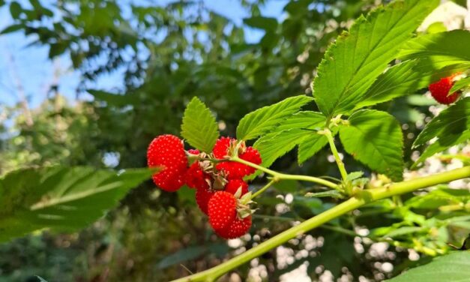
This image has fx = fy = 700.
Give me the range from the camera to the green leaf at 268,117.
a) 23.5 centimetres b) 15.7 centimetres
a
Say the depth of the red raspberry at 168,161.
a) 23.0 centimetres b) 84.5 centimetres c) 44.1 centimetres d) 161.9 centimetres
a
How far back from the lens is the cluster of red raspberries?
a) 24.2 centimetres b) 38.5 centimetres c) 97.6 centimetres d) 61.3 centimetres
a
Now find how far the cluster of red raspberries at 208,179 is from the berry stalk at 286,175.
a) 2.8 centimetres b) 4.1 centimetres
a
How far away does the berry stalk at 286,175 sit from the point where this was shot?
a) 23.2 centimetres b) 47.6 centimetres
a
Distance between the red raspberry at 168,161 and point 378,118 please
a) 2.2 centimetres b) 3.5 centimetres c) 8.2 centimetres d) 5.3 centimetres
c
